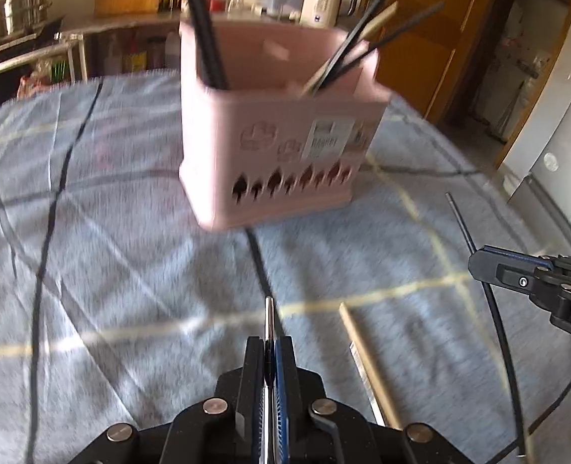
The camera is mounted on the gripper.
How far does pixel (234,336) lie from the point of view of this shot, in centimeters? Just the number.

17.8

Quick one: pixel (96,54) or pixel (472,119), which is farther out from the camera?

pixel (472,119)

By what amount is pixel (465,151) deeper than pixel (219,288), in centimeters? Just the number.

221.4

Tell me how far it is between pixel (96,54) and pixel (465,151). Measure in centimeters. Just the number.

281.6

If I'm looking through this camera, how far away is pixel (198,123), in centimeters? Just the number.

19.4

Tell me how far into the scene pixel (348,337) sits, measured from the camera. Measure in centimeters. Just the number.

19.3

